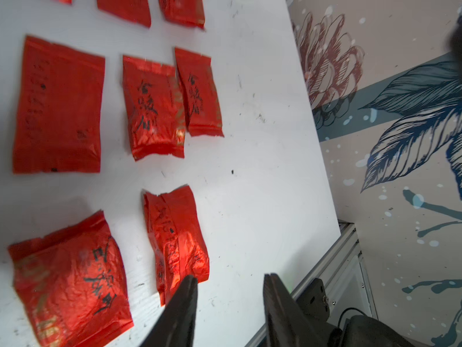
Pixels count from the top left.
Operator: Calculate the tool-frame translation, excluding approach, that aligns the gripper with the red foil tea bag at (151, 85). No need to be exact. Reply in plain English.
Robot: In the gripper's frame, pointing the fingers straight at the red foil tea bag at (151, 85) calls for a shift of 8 centimeters left and 7 centimeters up.
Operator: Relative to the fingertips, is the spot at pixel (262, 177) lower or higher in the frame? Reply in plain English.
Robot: In the frame, the spot at pixel (262, 177) appears higher than the fingertips.
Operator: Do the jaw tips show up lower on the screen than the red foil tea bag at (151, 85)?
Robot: Yes.
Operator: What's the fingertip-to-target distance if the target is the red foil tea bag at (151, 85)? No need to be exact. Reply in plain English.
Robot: About 19 centimeters from the red foil tea bag at (151, 85).
